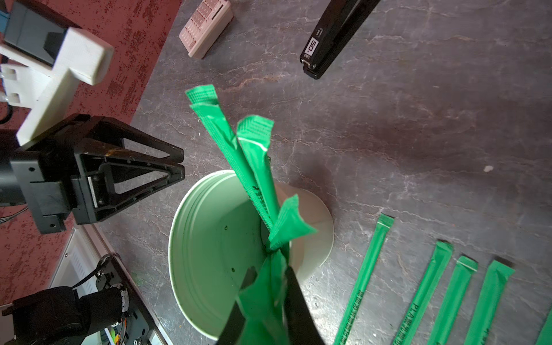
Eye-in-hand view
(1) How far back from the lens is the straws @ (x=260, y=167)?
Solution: 7.7 centimeters
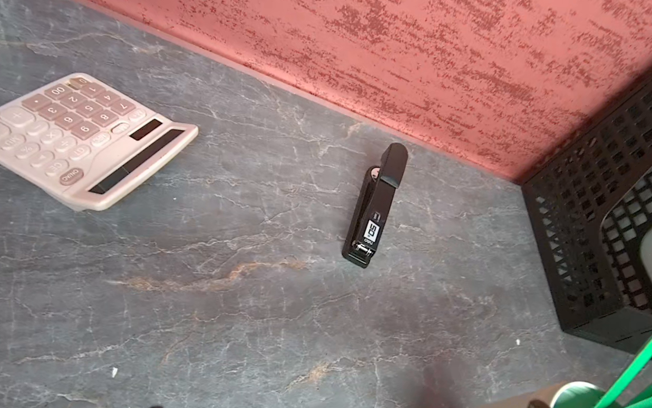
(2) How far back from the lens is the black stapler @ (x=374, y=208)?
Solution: 39.2 centimeters
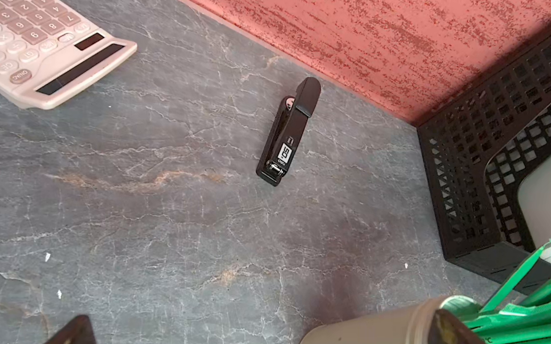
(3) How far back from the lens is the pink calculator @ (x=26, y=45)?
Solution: 29.9 centimeters
